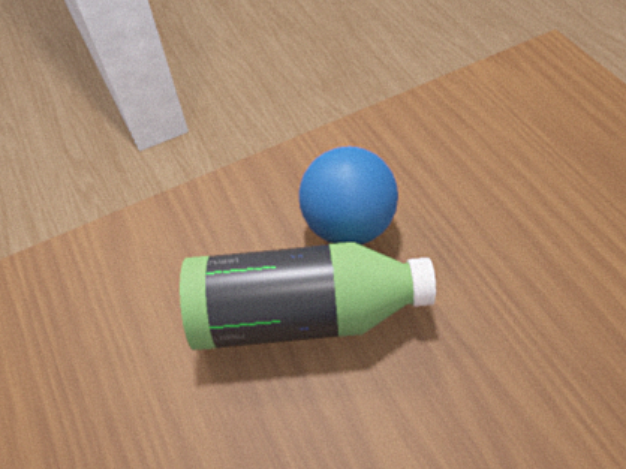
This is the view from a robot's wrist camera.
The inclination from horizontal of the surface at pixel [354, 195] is 38 deg.
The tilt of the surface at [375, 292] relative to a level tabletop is 47 deg.
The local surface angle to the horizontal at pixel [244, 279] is 7 deg.
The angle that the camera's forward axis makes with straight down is 35 deg.
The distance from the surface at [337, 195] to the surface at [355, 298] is 7cm.
